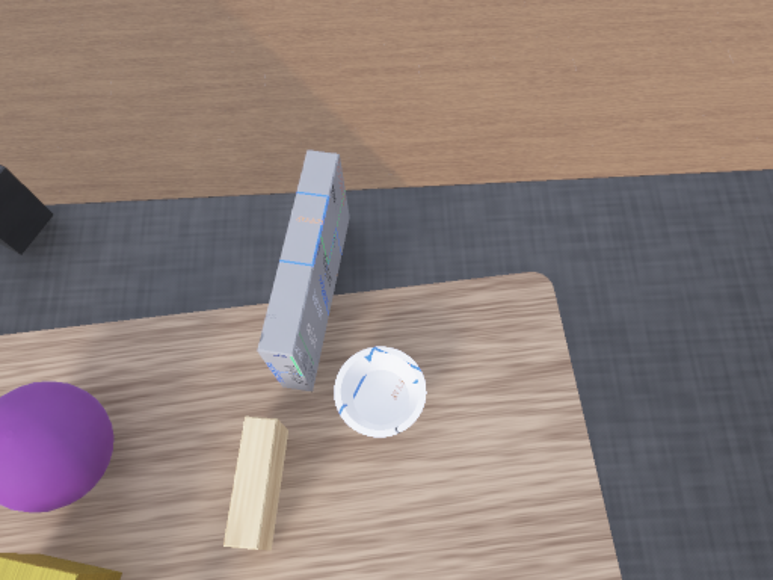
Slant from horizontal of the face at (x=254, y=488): 0°
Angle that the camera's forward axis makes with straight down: 22°
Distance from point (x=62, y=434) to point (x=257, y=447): 9 cm
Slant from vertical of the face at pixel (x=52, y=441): 55°
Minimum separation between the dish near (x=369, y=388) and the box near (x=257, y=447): 3 cm
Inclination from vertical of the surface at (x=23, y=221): 0°
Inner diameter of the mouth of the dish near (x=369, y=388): 4 cm
